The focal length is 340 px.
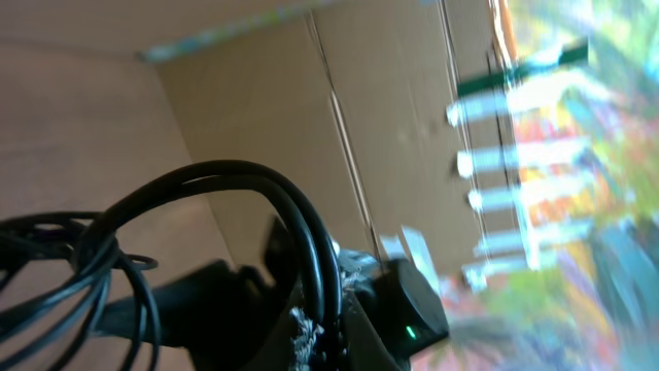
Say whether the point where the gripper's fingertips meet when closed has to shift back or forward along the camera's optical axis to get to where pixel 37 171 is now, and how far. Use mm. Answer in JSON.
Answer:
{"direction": "forward", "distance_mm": 417}

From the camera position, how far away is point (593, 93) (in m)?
0.847

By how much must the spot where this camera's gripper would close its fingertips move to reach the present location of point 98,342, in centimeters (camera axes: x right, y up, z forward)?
(-37.5, -21.9, 44.0)

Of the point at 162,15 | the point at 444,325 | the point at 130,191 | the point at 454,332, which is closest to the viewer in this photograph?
the point at 444,325

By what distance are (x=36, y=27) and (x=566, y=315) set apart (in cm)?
143.8

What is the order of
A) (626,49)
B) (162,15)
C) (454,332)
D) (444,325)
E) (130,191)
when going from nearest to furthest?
(444,325) → (162,15) → (130,191) → (626,49) → (454,332)

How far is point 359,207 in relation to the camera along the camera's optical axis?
967 mm

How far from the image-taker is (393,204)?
960 mm

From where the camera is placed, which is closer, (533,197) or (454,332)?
(533,197)

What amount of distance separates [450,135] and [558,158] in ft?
0.978

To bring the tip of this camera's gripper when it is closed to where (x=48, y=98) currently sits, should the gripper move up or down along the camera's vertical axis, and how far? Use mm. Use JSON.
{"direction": "up", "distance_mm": 184}

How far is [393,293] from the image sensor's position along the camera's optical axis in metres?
0.243

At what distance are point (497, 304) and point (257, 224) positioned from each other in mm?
776

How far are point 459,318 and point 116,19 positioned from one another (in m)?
1.160

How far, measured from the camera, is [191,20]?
724 mm

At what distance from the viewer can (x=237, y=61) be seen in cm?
88.0

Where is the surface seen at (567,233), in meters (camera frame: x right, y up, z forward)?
(0.678, -0.134, 0.946)

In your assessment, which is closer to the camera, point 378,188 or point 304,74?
point 304,74

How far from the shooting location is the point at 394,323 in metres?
0.243

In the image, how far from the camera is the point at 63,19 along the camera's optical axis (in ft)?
1.729

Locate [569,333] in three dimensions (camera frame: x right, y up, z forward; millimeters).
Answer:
(743, -456, 1028)

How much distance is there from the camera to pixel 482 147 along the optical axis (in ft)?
2.966

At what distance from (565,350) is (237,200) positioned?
112.5 cm

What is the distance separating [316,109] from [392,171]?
0.270 metres

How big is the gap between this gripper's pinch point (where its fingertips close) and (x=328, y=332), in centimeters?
1.6

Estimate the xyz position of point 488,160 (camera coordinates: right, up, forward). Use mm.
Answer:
(432, 72, 911)
